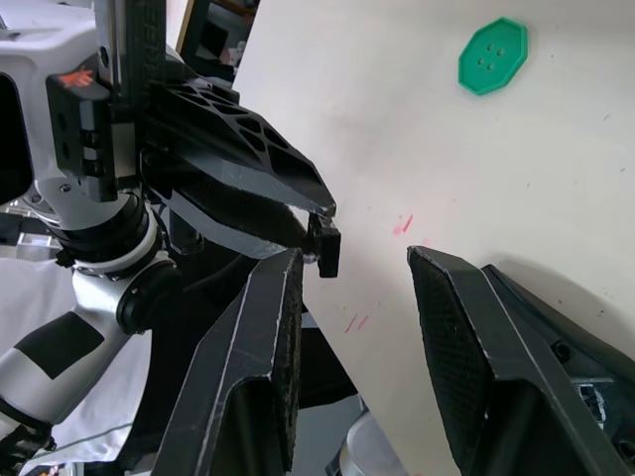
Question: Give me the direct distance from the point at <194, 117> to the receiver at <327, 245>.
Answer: 6.0 centimetres

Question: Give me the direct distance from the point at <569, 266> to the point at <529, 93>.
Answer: 9.9 centimetres

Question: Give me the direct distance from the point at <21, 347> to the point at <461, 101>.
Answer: 35.3 centimetres

